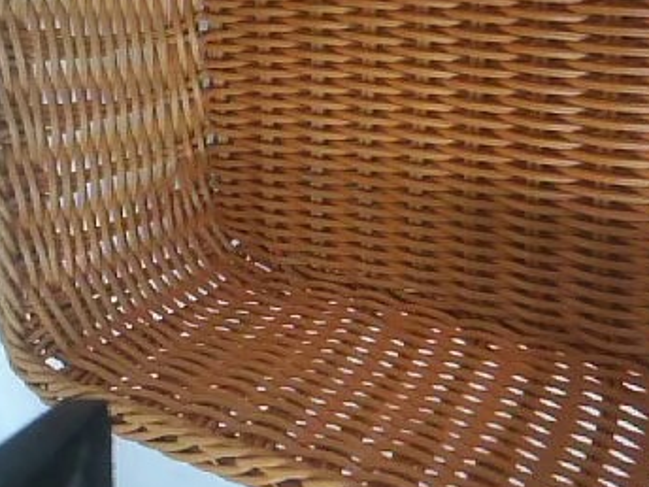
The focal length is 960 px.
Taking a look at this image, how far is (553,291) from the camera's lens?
0.283 m

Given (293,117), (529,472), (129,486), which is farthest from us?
(129,486)

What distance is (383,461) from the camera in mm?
263

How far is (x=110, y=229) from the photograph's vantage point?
1.104 ft

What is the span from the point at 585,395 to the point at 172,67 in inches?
6.92

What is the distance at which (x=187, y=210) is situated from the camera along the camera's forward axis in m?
0.353

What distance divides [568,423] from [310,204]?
117 mm

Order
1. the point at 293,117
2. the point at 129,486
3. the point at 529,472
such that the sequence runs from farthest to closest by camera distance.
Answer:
the point at 129,486
the point at 293,117
the point at 529,472

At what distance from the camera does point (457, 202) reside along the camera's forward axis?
29.5cm

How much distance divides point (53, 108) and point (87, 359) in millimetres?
80

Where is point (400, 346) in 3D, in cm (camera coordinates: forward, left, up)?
(30.6, -2.4, -3.3)

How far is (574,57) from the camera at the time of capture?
0.259m

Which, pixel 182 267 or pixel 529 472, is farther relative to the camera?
pixel 182 267

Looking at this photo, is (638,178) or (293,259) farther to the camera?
(293,259)

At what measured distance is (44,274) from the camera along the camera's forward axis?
32.4 centimetres

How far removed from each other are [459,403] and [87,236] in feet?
0.450

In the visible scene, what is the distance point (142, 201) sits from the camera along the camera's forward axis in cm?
34.1

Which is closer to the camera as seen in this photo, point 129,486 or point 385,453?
point 385,453

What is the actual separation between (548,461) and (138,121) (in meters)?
0.176

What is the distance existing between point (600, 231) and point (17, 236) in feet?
0.593

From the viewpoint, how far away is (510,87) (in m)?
0.274

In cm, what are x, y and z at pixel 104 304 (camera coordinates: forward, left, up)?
(33.5, 7.3, -2.0)

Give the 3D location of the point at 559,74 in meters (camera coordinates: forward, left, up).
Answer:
(0.262, -0.065, 0.047)
